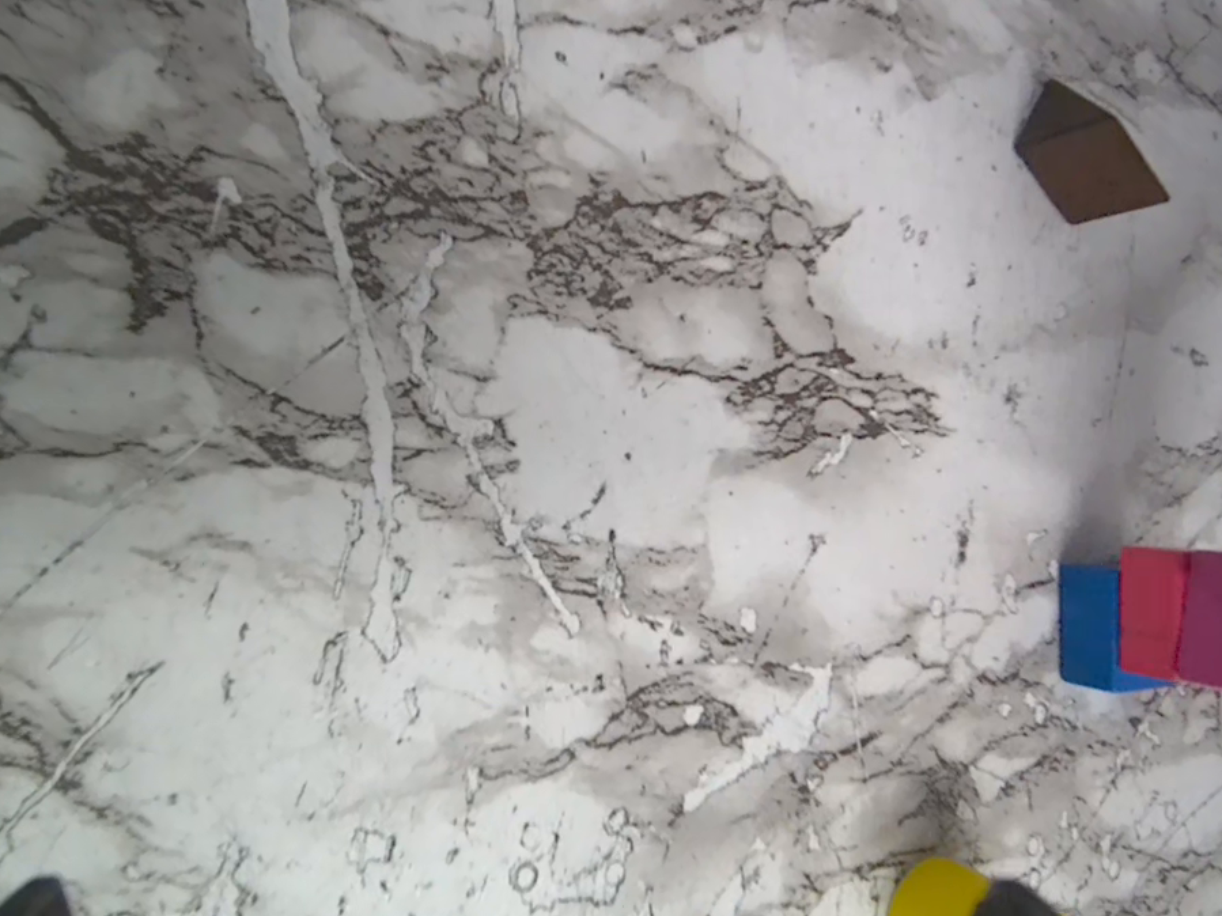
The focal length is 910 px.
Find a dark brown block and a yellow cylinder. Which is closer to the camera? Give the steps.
Dark brown block: at (1073, 144), depth ~ 23.9 cm
Yellow cylinder: at (937, 897), depth ~ 21.4 cm
Depths: 21.4 < 23.9
Closer to the camera: yellow cylinder
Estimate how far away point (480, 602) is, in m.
0.180
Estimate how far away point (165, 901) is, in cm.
15.4
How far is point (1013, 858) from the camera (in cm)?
23.9
